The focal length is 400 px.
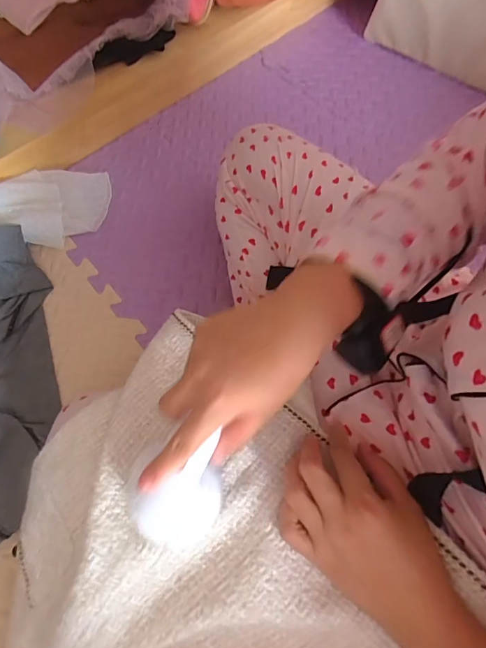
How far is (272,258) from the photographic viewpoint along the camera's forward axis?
543mm

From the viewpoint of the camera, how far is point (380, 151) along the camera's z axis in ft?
2.485

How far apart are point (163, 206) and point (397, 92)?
0.557 m

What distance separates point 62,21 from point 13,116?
182mm

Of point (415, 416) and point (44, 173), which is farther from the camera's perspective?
point (44, 173)

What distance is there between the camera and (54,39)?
1.893 feet

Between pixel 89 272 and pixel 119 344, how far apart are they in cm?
13.5

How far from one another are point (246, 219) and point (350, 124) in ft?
1.386

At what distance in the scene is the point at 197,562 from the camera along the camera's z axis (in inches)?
14.48

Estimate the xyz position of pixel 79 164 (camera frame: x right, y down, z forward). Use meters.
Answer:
(-0.318, -0.313, 0.684)

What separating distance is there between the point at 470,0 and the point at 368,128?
0.253 metres

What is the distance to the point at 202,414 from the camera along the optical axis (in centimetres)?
28.2

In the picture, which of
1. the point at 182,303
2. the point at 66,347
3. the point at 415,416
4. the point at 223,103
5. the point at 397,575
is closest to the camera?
the point at 397,575

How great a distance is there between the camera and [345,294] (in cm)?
30.0

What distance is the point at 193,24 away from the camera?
68.2cm

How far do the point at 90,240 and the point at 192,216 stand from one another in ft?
0.596

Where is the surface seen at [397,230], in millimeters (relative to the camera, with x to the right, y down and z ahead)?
(107, -75, 320)

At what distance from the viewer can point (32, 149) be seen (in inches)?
23.32

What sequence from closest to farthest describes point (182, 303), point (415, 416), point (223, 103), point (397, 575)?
point (397, 575)
point (415, 416)
point (182, 303)
point (223, 103)

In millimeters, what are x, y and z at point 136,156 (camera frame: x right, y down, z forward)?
(-212, -331, 705)

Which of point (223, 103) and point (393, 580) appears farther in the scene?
point (223, 103)

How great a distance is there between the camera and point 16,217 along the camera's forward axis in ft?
1.875

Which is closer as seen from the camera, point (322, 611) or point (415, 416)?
point (322, 611)
